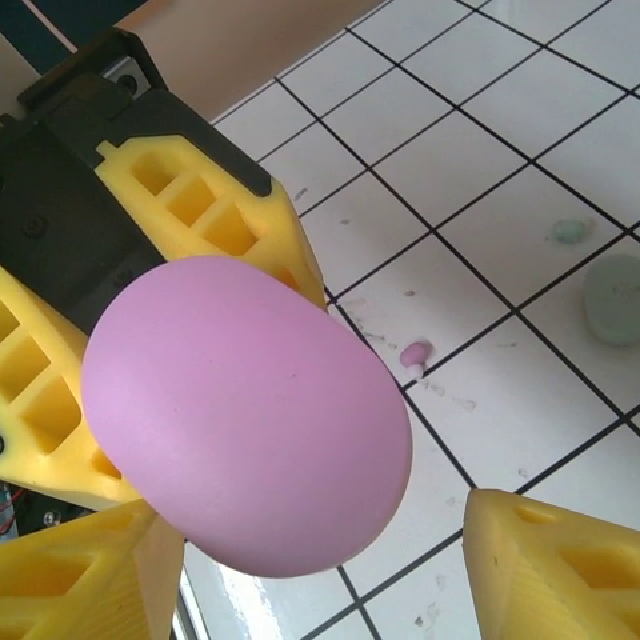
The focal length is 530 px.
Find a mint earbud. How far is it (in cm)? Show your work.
Position in the image: (570, 231)
Endpoints: (551, 232), (591, 232)
Size in pixels = 591 − 551 = 40 px
True size ≈ 3.0 cm
Distance from the camera = focal length × true size / size in pixels = 530 × 3.0 / 40 = 39.8 cm
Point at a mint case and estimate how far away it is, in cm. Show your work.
Position in the image: (620, 300)
Endpoints: (621, 254), (621, 347)
Size in pixels = 347 − 254 = 93 px
True size ≈ 6.2 cm
Distance from the camera = focal length × true size / size in pixels = 530 × 6.2 / 93 = 35.3 cm
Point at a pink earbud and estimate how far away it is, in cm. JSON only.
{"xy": [416, 354], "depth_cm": 38.8}
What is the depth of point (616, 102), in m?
0.435
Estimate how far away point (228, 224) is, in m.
0.111
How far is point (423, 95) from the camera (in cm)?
51.2
